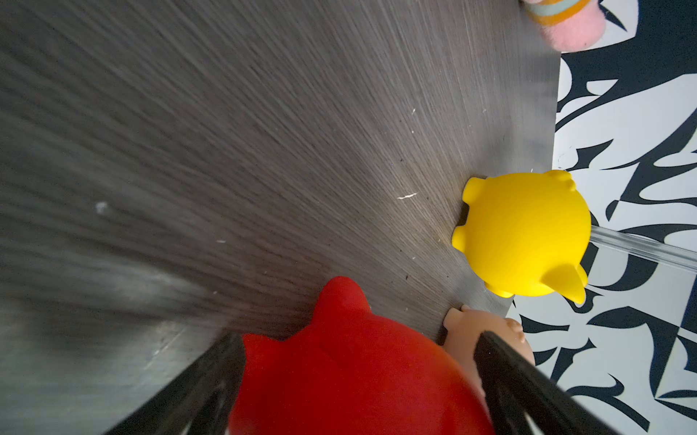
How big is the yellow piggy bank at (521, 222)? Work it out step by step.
Real size ~ 10.5 cm
Endpoints: (517, 294), (525, 173)
Apparent size = sqrt((525 - 517)**2 + (294 - 173)**2) = 121 px
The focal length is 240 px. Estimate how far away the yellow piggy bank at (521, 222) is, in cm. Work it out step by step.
Distance = focal length * real size / apparent size = 240 * 10.5 / 121 = 20.8 cm
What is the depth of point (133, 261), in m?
0.081
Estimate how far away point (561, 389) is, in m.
0.067
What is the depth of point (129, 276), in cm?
8.1
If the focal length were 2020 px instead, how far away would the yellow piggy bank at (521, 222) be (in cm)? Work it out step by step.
Distance = focal length * real size / apparent size = 2020 * 10.5 / 121 = 175.3 cm
